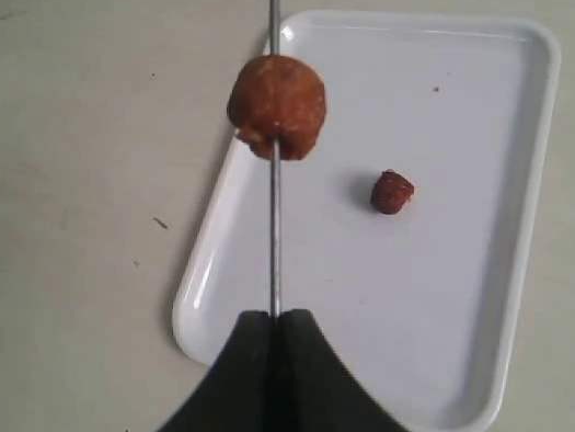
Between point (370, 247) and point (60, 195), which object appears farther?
point (60, 195)

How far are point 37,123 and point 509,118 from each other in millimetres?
358

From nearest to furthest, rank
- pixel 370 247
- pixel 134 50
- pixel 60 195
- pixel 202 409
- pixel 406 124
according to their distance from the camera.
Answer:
pixel 202 409 < pixel 370 247 < pixel 406 124 < pixel 60 195 < pixel 134 50

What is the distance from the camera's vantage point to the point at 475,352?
292 mm

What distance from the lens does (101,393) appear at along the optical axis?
34.1 centimetres

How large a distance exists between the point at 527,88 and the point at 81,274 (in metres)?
0.317

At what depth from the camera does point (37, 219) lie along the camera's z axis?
1.326ft

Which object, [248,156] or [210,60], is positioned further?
[210,60]

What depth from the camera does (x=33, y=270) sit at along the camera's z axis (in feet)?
1.274

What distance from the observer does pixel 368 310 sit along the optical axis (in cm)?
31.4

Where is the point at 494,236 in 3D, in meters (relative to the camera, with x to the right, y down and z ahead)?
(0.117, 0.011, 0.311)

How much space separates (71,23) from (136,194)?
0.194 m

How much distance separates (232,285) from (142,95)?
17.8 centimetres

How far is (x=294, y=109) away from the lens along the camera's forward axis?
10.6 centimetres

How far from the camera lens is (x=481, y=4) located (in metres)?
0.370

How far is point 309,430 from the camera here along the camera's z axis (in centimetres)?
7.4

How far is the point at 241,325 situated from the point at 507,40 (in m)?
0.315

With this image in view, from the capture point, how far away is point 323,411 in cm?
7.9

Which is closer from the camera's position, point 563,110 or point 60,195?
point 563,110

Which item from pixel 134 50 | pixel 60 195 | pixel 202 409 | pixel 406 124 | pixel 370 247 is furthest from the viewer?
pixel 134 50

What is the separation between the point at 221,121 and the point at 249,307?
0.462 ft

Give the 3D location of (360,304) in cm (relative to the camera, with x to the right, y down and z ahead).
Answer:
(4.2, 5.1, 31.7)

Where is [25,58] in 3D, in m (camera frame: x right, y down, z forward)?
(-0.232, -0.139, 0.472)
